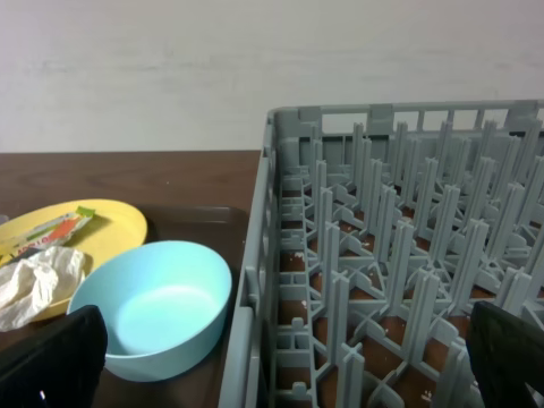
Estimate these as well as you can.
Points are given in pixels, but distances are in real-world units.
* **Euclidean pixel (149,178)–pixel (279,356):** 38.8 cm
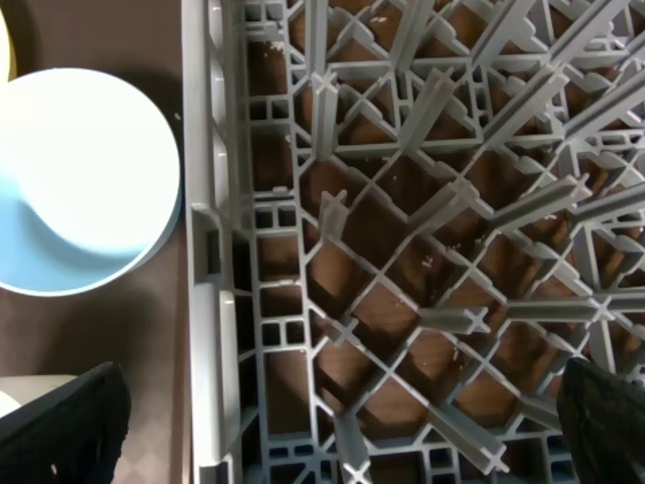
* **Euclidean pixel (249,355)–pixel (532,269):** 18.2 cm
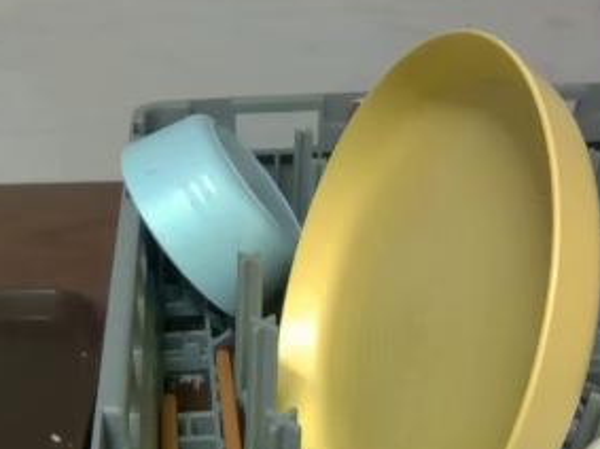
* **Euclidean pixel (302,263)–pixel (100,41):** 32.9 cm
